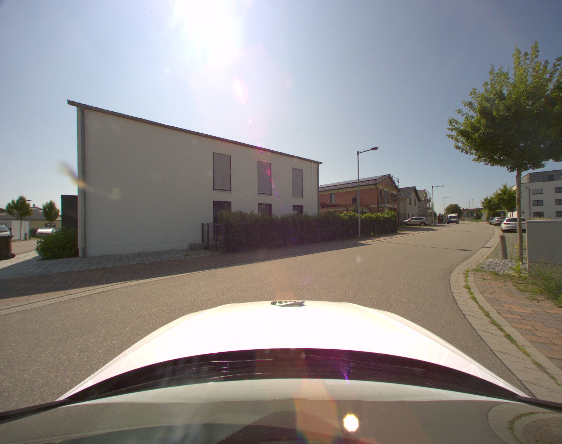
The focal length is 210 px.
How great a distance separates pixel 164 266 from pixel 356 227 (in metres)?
13.3

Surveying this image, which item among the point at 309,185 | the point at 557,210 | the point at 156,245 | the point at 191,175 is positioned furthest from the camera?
the point at 557,210

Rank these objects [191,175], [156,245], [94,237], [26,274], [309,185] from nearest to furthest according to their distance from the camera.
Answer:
[26,274], [94,237], [156,245], [191,175], [309,185]

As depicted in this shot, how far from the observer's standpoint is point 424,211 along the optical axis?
51.9m

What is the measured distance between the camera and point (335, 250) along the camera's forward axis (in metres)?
10.3

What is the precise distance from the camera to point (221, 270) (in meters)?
6.41

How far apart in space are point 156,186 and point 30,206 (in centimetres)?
3138

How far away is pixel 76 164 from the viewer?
26.8 feet

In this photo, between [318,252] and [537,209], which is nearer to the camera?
[318,252]

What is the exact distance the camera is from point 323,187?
36.0 m

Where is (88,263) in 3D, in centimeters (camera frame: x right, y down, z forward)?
(-680, 145, 727)

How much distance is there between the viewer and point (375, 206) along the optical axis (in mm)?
27739

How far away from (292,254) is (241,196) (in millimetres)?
5519

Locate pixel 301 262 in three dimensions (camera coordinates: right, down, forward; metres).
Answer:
(0.57, 1.46, 7.44)

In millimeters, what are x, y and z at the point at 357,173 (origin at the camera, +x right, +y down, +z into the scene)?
(5409, -3507, 15653)

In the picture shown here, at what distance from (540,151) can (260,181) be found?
1166 centimetres

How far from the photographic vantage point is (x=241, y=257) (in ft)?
27.3

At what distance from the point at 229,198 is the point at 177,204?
9.26ft

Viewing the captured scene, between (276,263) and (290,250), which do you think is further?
(290,250)

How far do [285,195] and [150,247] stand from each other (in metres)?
8.62

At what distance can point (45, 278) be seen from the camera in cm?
542

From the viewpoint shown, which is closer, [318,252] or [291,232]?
[318,252]

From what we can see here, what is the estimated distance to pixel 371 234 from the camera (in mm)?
17574
